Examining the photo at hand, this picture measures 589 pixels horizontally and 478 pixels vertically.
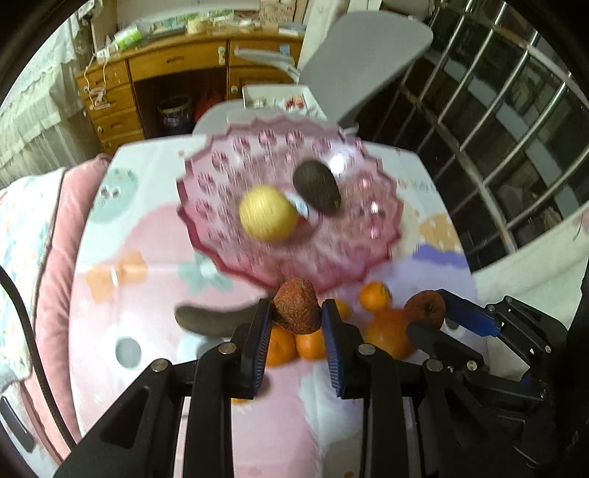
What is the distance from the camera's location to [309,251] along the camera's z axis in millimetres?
287

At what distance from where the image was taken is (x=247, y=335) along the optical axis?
0.096 meters

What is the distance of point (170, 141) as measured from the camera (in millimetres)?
343

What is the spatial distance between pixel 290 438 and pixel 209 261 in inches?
9.16

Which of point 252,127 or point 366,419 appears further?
point 252,127

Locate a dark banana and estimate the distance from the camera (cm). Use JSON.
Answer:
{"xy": [206, 318], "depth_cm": 19.8}

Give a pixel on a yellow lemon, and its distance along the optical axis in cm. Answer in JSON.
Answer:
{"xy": [267, 213], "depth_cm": 22.8}

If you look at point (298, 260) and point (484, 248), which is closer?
point (298, 260)

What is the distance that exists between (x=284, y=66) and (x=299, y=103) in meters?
0.200

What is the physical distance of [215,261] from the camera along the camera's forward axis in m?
0.195

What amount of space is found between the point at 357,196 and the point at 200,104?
1.329 meters

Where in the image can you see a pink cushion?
(62,260)

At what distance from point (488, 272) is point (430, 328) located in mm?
315

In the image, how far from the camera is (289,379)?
220mm

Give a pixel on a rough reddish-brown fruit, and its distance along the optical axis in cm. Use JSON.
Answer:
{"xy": [296, 307], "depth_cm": 11.7}

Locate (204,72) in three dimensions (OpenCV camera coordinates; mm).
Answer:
(-561, -1116, 1023)

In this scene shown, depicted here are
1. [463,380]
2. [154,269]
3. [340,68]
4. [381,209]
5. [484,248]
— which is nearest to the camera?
[463,380]

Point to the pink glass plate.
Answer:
[368,228]

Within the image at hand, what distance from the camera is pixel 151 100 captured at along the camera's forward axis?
35.72 inches

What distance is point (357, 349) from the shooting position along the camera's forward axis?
0.082 meters

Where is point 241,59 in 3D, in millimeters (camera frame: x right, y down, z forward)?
(-233, -850, 726)

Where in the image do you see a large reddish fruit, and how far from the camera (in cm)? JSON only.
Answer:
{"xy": [387, 333], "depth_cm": 20.8}

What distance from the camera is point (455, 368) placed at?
89mm
